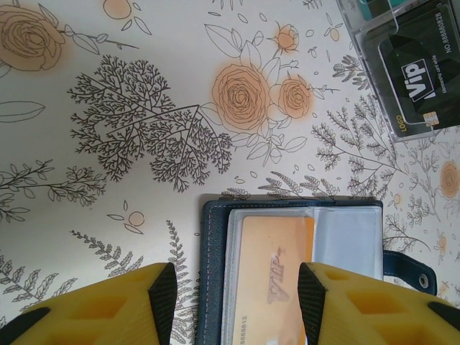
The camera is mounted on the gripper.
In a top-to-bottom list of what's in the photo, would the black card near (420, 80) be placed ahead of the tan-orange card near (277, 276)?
yes
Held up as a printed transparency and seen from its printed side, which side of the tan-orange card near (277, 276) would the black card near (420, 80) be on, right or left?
right
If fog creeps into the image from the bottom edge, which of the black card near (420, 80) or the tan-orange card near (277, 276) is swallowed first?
the tan-orange card
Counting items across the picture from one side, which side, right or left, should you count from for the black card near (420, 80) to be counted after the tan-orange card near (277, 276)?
left
